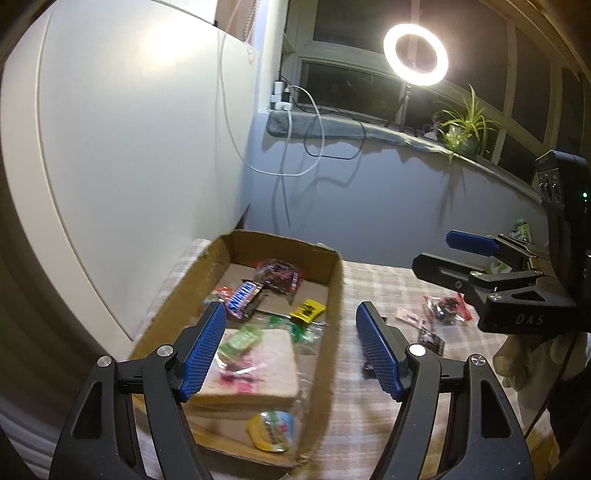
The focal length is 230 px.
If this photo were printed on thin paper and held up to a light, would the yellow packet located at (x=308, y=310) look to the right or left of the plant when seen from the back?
right
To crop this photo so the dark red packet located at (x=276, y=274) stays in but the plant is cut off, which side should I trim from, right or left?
right
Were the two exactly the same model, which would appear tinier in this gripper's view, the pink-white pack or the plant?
the plant
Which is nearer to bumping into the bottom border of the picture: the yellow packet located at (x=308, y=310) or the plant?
the yellow packet
